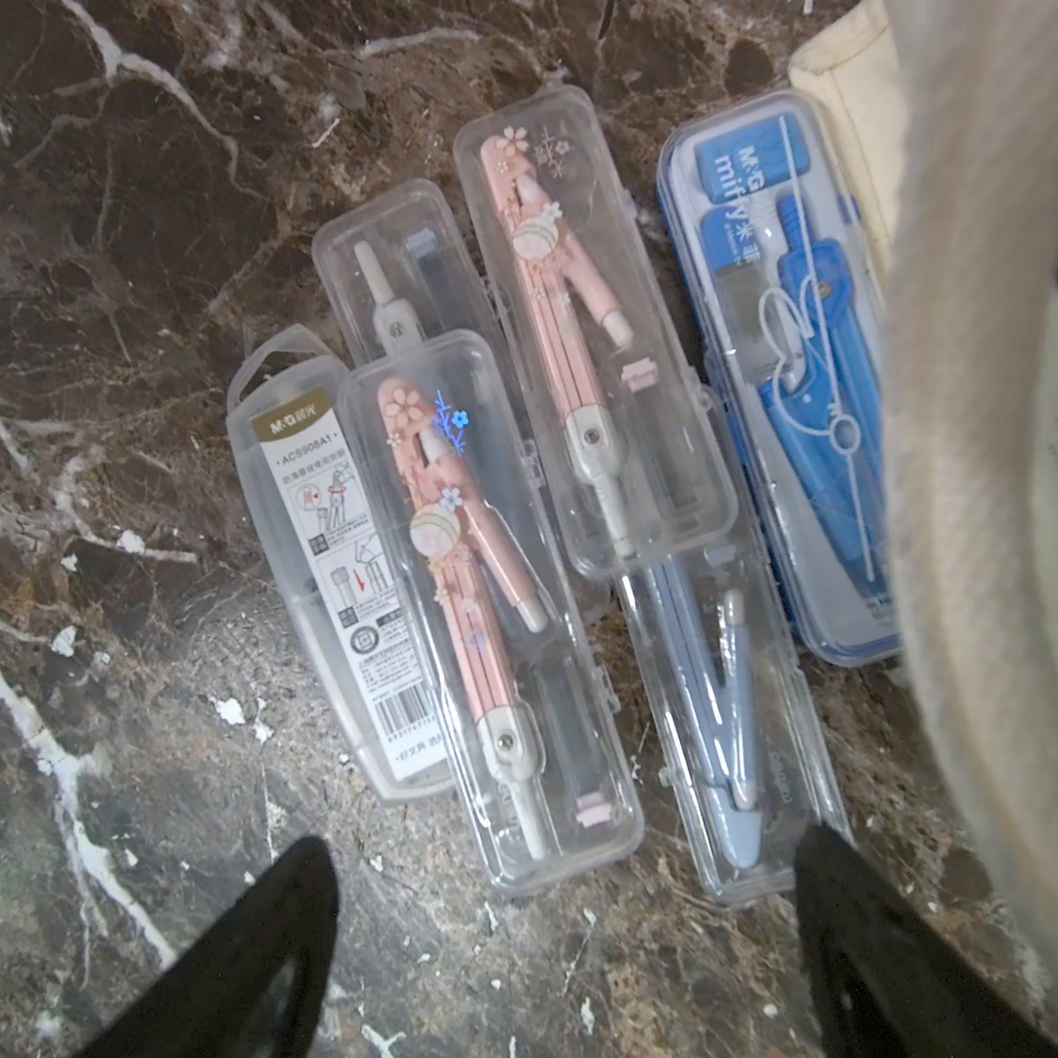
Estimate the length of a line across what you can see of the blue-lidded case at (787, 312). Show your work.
True span ≈ 15.7 cm
Edge pixels: (733, 108), (880, 657)
Span in the image = √((880 - 733)² + (657 - 108)²) = 568 px
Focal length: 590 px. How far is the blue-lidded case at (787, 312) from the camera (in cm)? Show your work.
Distance = focal length · true span / span in the image = 590 · 15.7 / 568 = 16.3 cm
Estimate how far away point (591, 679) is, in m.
0.159
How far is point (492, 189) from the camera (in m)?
0.178
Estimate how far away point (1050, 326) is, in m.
0.126
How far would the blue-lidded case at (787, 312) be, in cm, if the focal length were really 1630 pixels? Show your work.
Distance = focal length · true span / span in the image = 1630 · 15.7 / 568 = 45.1 cm
